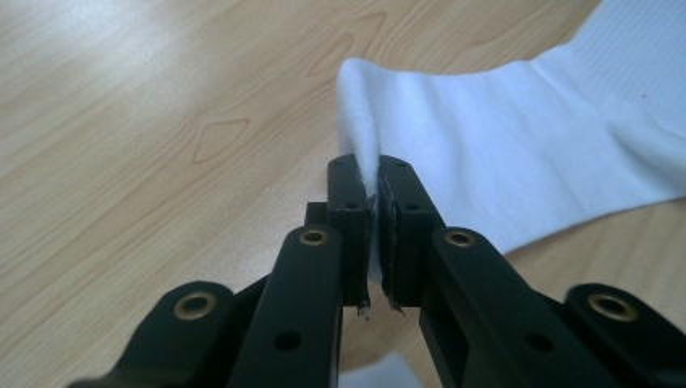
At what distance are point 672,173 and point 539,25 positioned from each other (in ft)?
0.335

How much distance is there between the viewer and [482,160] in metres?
0.149

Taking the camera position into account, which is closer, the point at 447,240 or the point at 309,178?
the point at 447,240

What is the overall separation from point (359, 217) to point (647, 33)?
206mm

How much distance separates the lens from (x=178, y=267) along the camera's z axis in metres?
0.135

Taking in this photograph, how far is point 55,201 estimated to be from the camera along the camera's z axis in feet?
0.471

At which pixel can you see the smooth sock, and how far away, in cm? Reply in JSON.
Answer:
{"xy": [526, 146], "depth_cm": 15.6}

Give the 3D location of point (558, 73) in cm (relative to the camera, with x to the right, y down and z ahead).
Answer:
(11.0, -6.1, 17.7)

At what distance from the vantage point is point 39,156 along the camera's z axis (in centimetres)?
15.1

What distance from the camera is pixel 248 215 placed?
0.144 metres

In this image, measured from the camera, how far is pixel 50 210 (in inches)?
5.58

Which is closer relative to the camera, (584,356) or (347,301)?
(584,356)

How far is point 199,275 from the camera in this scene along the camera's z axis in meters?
0.134

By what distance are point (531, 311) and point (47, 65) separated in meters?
0.225

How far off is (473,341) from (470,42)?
0.572 feet

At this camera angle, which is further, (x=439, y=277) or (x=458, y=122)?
(x=458, y=122)

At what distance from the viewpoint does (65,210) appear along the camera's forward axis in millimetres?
142

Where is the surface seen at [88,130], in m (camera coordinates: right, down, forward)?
(-0.115, -0.029, 0.158)
